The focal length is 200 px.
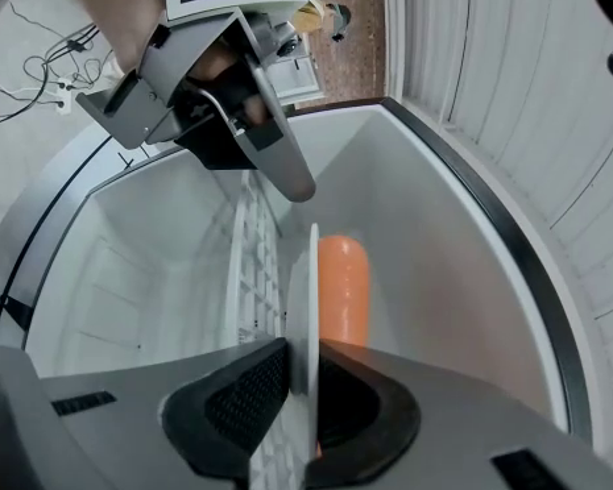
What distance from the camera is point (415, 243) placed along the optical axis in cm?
17.3

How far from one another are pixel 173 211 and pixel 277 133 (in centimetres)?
20.8

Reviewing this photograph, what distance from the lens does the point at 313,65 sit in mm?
1436

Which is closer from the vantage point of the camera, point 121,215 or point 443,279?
point 443,279

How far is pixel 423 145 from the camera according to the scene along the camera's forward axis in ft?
0.487

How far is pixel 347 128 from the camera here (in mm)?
198

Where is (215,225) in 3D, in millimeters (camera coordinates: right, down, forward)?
(-131, -28, 270)

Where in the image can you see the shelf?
[257,264]

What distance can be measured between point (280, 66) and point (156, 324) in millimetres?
2036

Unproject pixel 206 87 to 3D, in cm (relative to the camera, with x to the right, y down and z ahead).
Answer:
(-6.2, -9.9, 9.6)

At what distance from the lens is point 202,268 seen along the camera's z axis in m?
0.314

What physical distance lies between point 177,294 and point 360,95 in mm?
3100

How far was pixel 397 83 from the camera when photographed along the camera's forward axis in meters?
1.905

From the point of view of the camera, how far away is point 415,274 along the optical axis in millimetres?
177

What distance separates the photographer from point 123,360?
0.214 metres

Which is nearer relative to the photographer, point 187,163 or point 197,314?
point 187,163

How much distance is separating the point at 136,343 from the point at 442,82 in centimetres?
298.4

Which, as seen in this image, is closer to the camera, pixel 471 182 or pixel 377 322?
pixel 471 182
